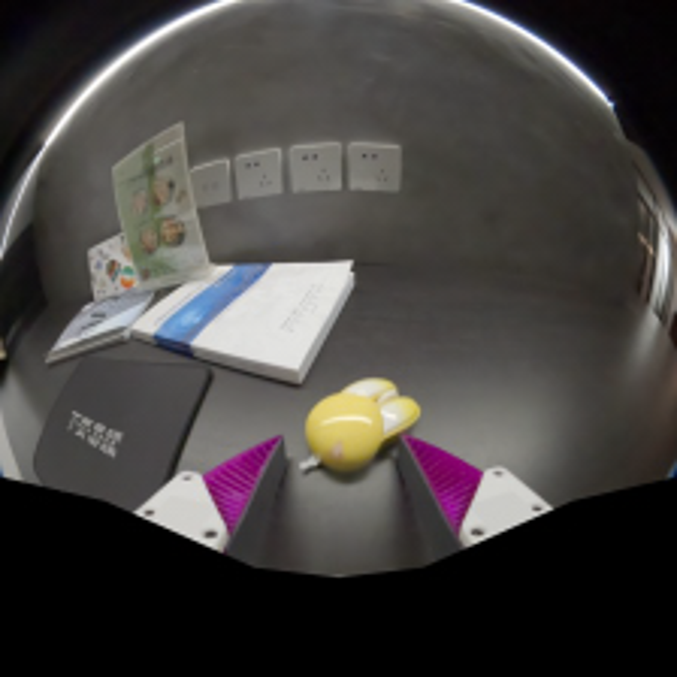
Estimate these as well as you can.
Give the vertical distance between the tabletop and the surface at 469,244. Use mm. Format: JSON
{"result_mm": 57}
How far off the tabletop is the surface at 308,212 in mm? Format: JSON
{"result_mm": 106}
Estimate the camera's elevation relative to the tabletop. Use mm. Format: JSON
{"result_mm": 189}
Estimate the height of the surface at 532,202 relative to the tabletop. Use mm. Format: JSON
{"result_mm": 176}
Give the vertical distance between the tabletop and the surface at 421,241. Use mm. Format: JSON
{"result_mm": 53}
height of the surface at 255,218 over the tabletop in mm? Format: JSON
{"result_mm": 104}
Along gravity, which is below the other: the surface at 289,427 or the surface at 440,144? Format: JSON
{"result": "surface at 289,427"}
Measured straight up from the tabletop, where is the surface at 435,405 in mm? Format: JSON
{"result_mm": 0}
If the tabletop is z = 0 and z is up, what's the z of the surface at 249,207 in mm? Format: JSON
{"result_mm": 126}
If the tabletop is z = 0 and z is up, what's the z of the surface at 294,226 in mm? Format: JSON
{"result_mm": 82}
